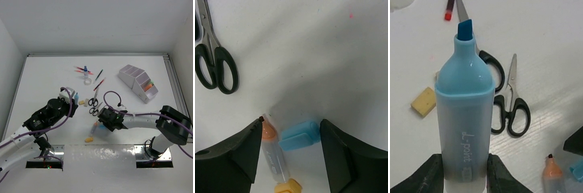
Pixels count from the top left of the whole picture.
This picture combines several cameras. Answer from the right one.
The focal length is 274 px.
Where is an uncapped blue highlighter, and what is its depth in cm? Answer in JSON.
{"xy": [463, 105], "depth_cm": 10.4}
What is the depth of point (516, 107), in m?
0.35
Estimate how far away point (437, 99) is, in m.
0.11
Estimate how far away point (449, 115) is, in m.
0.11
